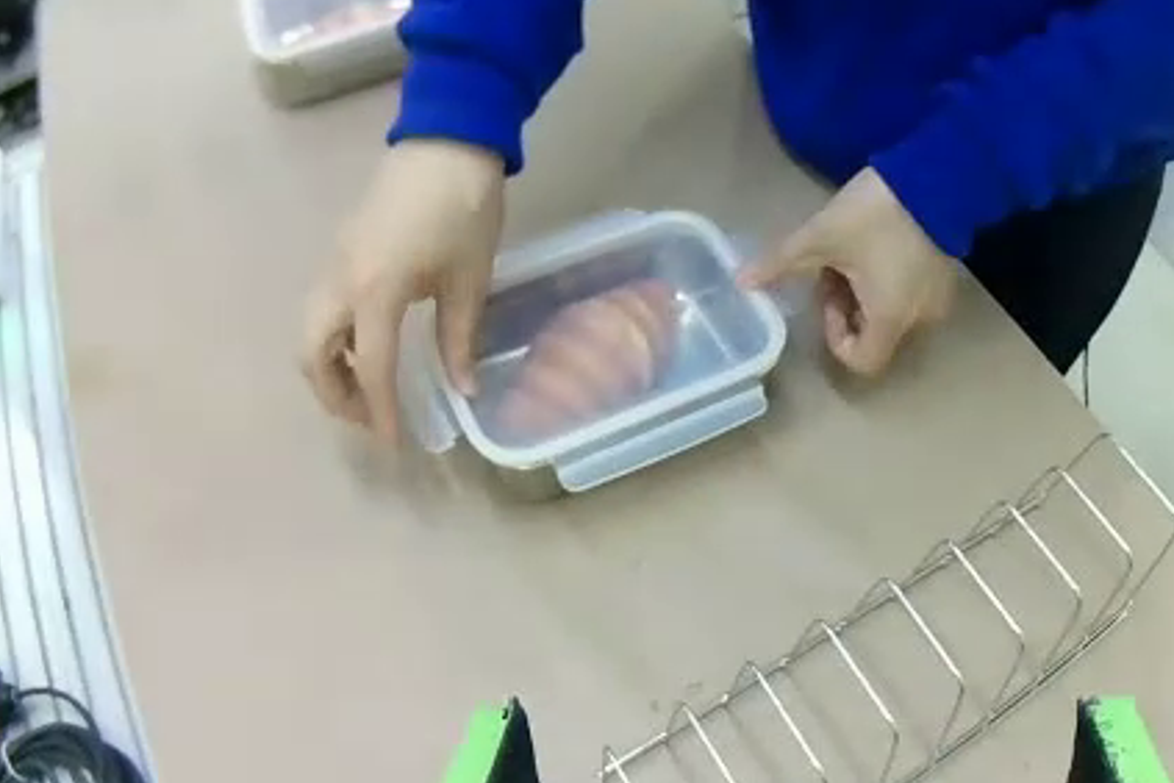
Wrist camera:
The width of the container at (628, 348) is 18.7 cm.
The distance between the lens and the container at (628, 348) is 57.8 cm.
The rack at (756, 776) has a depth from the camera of 47.6 cm.
